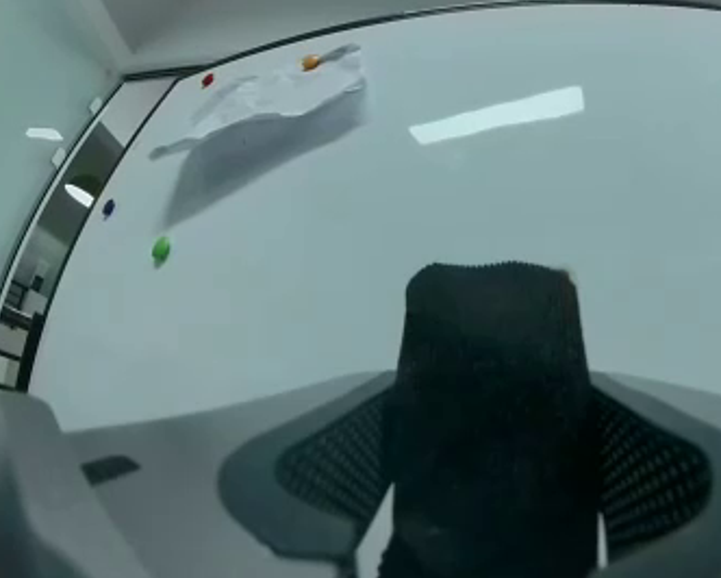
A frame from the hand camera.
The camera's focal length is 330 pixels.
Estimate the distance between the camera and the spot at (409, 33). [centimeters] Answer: The spot at (409, 33) sits about 36.7 centimetres away.
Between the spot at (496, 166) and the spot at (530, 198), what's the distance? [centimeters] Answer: Roughly 4.5 centimetres in a straight line.
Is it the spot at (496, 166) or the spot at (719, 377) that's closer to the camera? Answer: the spot at (719, 377)
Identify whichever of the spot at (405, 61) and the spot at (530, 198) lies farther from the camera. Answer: The spot at (405, 61), by depth.
